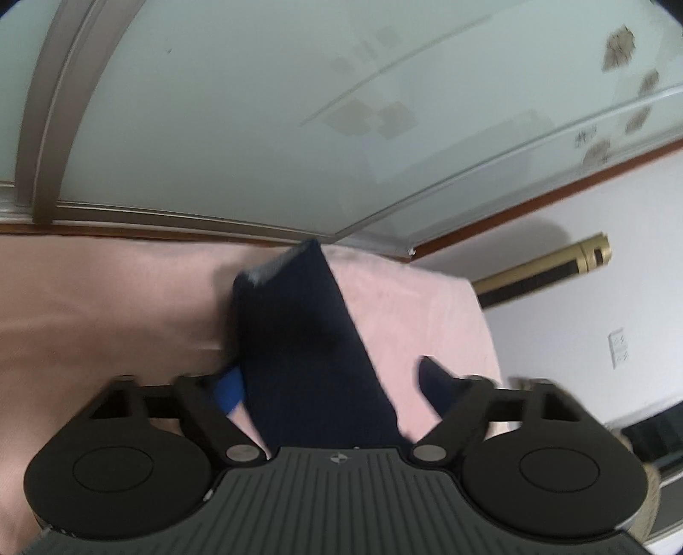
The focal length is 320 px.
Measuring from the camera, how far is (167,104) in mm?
292

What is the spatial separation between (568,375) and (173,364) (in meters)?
1.563

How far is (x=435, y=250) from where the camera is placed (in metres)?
1.481

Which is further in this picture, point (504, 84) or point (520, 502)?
point (504, 84)

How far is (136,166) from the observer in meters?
0.372

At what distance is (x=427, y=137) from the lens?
532 mm

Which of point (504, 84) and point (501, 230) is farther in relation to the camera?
point (501, 230)

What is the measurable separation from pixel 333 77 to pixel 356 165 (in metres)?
0.245

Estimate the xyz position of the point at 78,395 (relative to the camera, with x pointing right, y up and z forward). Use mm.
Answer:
(-96, -41, 83)

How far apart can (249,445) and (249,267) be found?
118 millimetres

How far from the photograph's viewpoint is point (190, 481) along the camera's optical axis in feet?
0.157

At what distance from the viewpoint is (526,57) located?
32.3cm

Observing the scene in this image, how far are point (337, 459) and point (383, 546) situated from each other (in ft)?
0.079

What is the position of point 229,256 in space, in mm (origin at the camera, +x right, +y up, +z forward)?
(-57, 15, 161)

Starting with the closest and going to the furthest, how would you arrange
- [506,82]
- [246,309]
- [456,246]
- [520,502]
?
[520,502], [246,309], [506,82], [456,246]

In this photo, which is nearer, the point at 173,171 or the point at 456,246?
the point at 173,171

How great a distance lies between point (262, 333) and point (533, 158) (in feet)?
3.094

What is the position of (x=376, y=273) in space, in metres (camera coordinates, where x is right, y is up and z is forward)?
(0.035, 0.010, 0.276)

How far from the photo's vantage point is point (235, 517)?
0.136 feet

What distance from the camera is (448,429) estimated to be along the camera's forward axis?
0.228 ft

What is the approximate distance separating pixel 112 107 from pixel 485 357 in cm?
68.3

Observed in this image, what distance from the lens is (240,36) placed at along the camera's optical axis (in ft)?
0.786

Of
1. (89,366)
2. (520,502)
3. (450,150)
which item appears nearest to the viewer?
(520,502)
